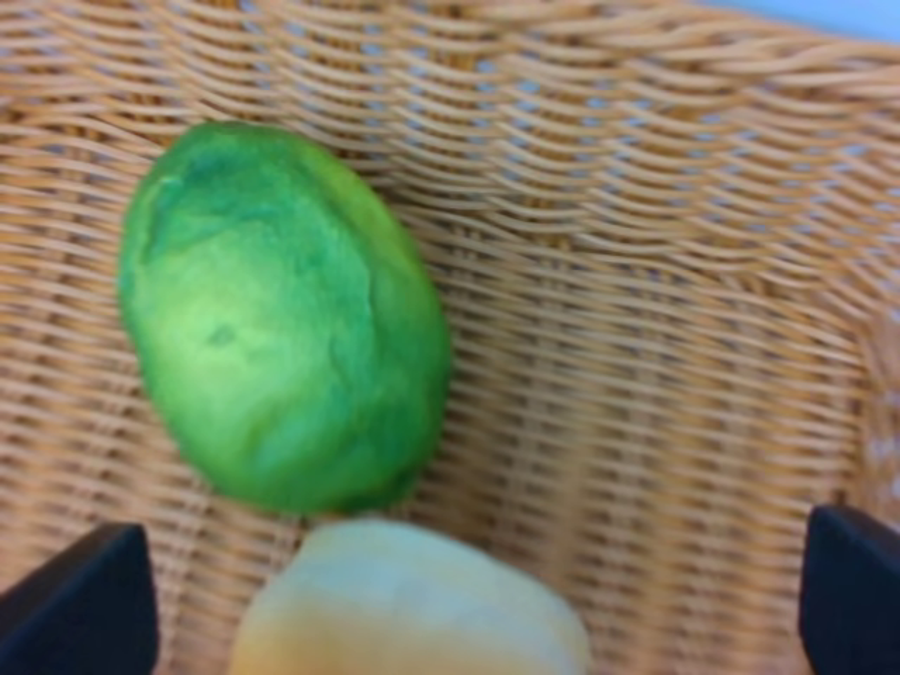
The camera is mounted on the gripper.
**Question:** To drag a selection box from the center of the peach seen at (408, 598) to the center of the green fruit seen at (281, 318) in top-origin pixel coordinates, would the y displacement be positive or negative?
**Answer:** Negative

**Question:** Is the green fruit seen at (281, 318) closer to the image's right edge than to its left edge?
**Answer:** No

